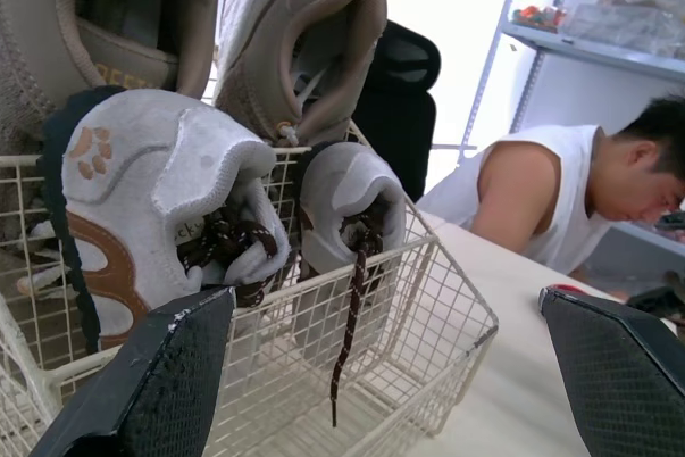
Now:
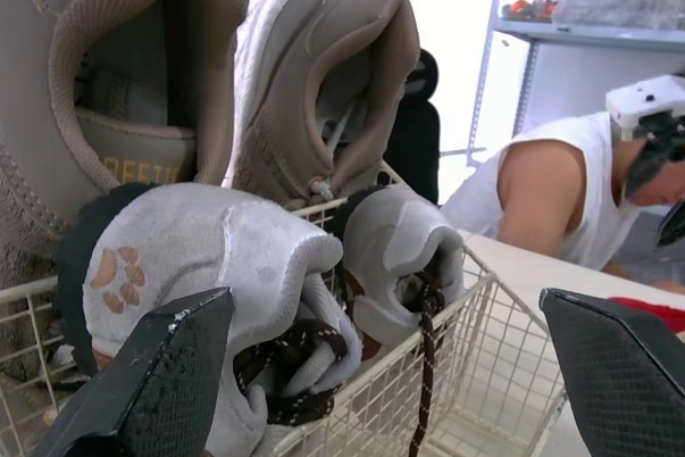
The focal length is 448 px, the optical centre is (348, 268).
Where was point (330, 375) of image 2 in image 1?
[260, 269]
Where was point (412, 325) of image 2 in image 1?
[350, 261]
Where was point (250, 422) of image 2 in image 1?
[183, 282]
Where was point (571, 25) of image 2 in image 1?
[576, 39]
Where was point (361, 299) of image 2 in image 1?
[310, 233]
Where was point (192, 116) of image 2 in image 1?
[177, 44]
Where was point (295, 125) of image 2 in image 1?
[270, 71]
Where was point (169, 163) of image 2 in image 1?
[152, 80]
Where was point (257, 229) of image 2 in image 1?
[205, 127]
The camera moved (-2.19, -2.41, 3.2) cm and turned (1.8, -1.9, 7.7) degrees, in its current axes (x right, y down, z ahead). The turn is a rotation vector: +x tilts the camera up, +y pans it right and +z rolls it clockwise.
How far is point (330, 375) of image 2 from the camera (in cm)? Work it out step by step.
Match in image 1: (260, 269)
Lens distortion: small
Without the rotation = (260, 269) rotated by (-1.8, 1.9, -7.7) degrees = (277, 294)
Shift in y = 294 - 375 = -81 px
Pixels from centre = 294 - 268 = 26 px
Depth = (focal length × move down - pixels from centre × move ahead) / shift = (448 × (-2.41) - 26 × 3.2) / (-81) = (-1079.68 - 83.2) / (-81) = -1162.88 / (-81) = 14.4 cm
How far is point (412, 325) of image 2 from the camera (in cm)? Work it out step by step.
Match in image 1: (350, 261)
Lens distortion: small
Without the rotation = (350, 261) rotated by (-1.8, 1.9, -7.7) degrees = (365, 274)
Shift in y = 274 - 325 = -51 px
Pixels from centre = 274 - 268 = 6 px
Depth = (focal length × move down - pixels from centre × move ahead) / shift = (448 × (-2.41) - 6 × 3.2) / (-51) = (-1079.68 - 19.2) / (-51) = -1098.88 / (-51) = 21.5 cm
